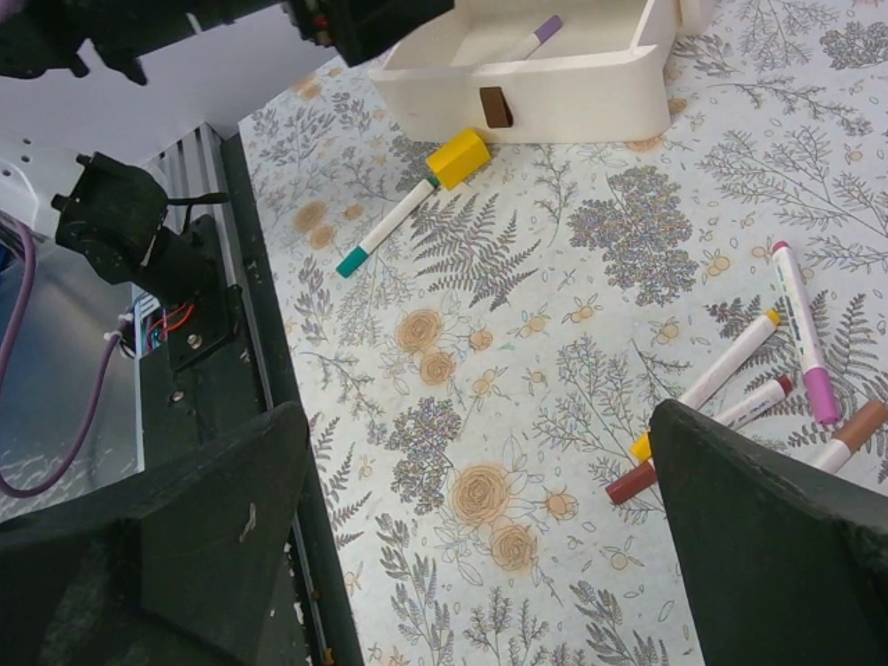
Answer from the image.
> In OpenGL-style texture coordinates with v = 0 at the bottom of the image, which has the smaller v, the brown end cap located at (866, 422) or the yellow block located at (461, 156)?
the brown end cap
> If a reach ended at the yellow block located at (461, 156) instead of the brown end cap located at (866, 422), which way must the arm go to fix it, right or left?
right
> Rejecting the object shown lower in the frame, which of the yellow block located at (461, 156) or the brown end cap located at (866, 422) would be chosen?
the yellow block
